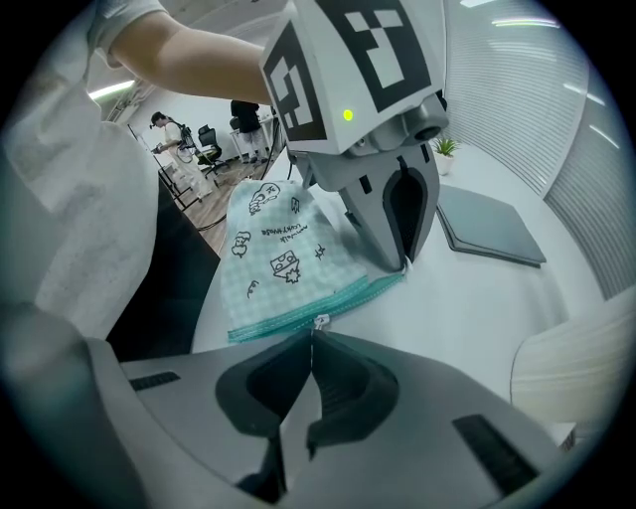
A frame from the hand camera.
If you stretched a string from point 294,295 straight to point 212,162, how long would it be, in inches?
124.6 inches
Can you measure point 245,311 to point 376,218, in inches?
5.1 inches
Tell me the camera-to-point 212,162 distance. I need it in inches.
82.9 inches
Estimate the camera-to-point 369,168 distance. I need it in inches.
3.5 inches
